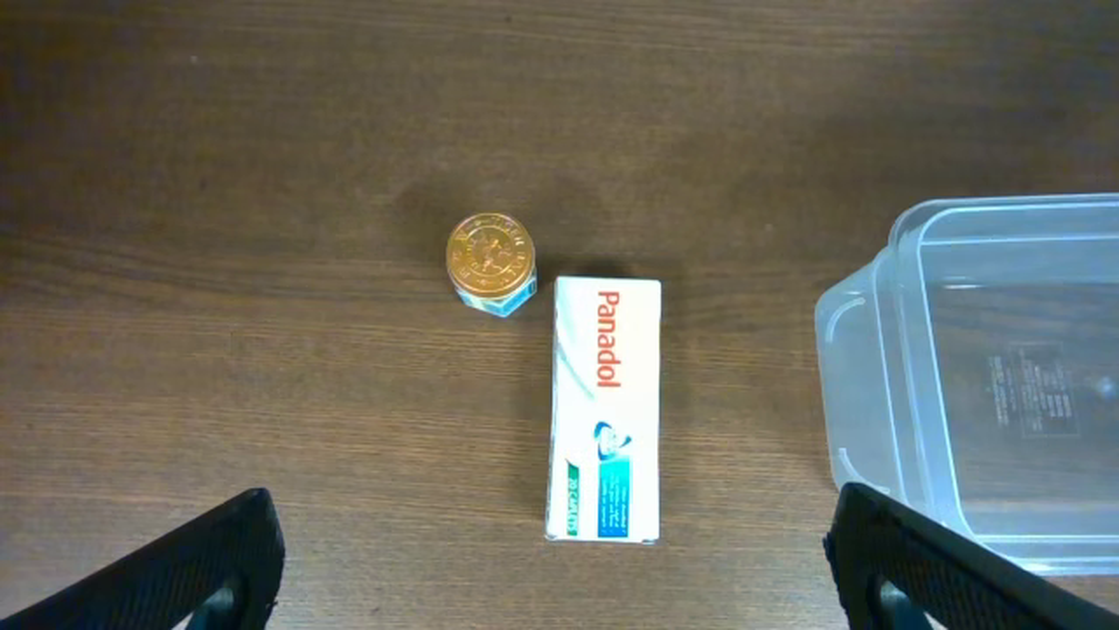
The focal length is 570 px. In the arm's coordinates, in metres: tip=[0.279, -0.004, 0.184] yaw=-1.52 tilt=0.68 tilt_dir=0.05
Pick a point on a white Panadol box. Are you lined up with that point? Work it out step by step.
White Panadol box: pixel (604, 483)
Where the gripper would land if lowered vertically: (557, 475)
Offset right in the image ≈ 0.021 m
Offset up in the image ≈ -0.003 m
Image right, in the arm's axes = (cos(yaw), sin(yaw)) = (cos(-1.52), sin(-1.52)) = (0.051, -0.999)
Image up, in the arm's axes = (-sin(yaw), cos(yaw)) = (0.999, 0.051)
Move = offset right × image right + offset up × image up = 0.021 × (0.051, -0.999) + (-0.003) × (0.999, 0.051) = (-0.002, -0.021) m
Target = tip + move = (0.279, -0.004) + (-0.002, -0.021) = (0.277, -0.025) m
Distance to move = √((-0.002)² + (-0.021)²) = 0.021 m
Lined up (within 0.02 m)? 0.021 ≥ 0.02, so no
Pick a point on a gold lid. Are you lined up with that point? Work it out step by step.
Gold lid: pixel (492, 254)
Where the gripper would land if lowered vertically: (557, 475)
Offset right in the image ≈ -0.030 m
Offset up in the image ≈ 0.096 m
Image right, in the arm's axes = (cos(yaw), sin(yaw)) = (cos(-1.52), sin(-1.52)) = (0.051, -0.999)
Image up, in the arm's axes = (-sin(yaw), cos(yaw)) = (0.999, 0.051)
Move = offset right × image right + offset up × image up = -0.030 × (0.051, -0.999) + 0.096 × (0.999, 0.051) = (0.094, 0.035) m
Target = tip + move = (0.279, -0.004) + (0.094, 0.035) = (0.373, 0.031) m
Distance to move = √(0.094² + 0.035²) = 0.100 m
Lined up (within 0.02 m)? 0.100 ≥ 0.02, so no
